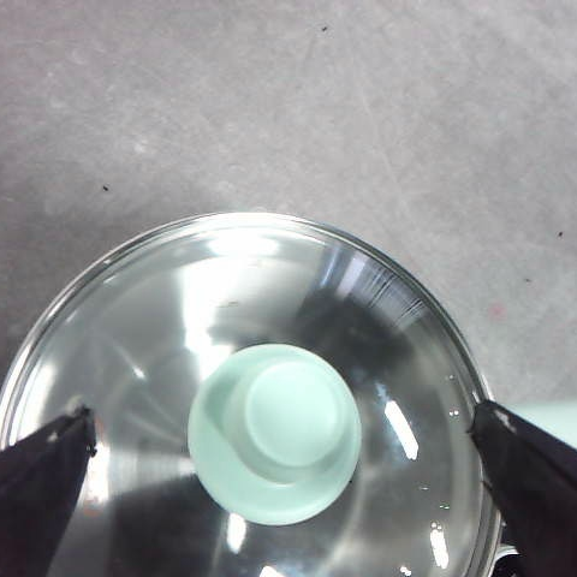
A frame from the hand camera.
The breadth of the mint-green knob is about 5 cm.
